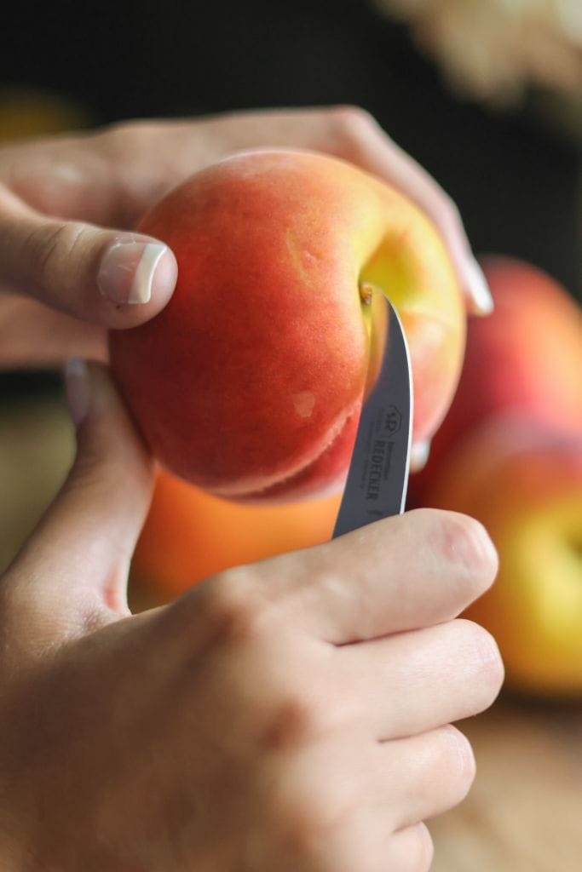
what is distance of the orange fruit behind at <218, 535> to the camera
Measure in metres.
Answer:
Somewhere near 0.407 m.
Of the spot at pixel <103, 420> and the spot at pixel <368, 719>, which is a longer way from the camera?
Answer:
The spot at pixel <103, 420> is deeper.
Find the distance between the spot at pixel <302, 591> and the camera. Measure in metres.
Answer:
Maybe 0.252 m.
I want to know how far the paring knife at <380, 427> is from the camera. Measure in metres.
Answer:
Roughly 0.268 m.
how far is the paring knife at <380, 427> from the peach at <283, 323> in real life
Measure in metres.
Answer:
Close to 0.028 m.
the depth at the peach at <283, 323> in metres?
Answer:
0.272 m.
